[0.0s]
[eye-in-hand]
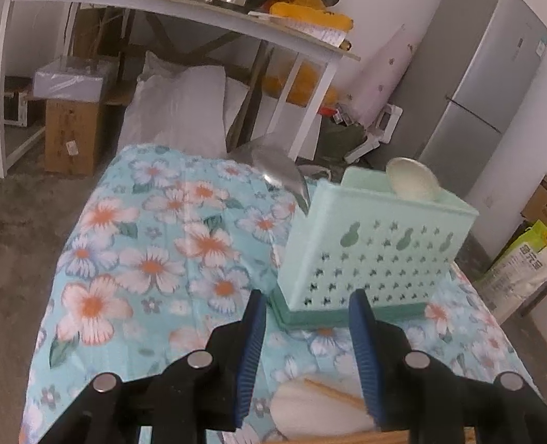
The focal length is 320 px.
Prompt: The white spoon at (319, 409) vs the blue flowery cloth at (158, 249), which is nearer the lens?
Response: The white spoon.

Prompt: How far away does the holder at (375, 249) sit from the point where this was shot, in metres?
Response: 0.25 m.

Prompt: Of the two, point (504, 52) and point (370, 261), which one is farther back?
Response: Point (504, 52).

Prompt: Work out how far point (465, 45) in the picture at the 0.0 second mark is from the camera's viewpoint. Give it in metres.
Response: 1.40 m.

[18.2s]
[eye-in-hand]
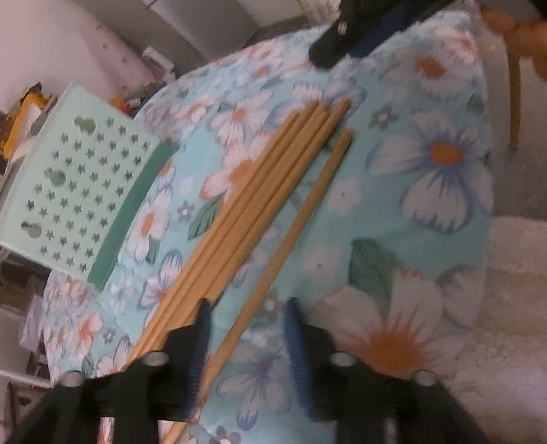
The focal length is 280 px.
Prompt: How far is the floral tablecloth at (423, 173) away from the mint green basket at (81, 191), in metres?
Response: 0.28 m.

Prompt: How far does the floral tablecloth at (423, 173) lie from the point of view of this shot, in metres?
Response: 0.11 m.

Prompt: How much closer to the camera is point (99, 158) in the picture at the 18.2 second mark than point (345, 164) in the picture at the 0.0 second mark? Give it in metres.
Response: 1.85 m.

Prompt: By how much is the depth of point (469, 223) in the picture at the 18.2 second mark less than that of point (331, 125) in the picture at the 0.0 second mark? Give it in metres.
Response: 1.72 m.

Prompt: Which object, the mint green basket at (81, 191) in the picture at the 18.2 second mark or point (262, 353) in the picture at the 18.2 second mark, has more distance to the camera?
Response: The mint green basket at (81, 191) in the picture at the 18.2 second mark.

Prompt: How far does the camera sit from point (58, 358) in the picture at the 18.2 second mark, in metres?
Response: 0.23 m.

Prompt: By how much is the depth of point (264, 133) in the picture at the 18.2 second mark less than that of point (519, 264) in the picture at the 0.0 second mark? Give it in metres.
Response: 0.93 m.

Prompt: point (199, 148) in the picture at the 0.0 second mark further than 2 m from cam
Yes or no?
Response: No.

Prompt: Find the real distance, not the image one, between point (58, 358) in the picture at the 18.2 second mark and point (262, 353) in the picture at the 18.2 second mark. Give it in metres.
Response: 0.30 m.

